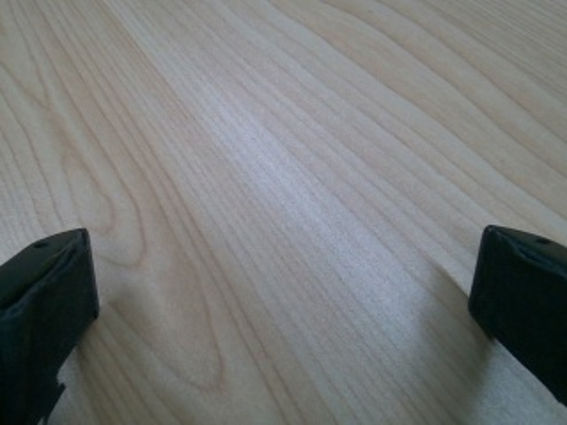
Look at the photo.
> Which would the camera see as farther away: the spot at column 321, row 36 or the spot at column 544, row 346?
the spot at column 321, row 36
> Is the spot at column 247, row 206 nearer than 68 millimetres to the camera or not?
no
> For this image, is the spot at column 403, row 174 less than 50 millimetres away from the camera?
no
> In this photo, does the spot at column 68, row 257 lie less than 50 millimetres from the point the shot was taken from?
no
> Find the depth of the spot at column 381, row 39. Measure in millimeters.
144 millimetres
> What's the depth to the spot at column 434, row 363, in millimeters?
93 millimetres
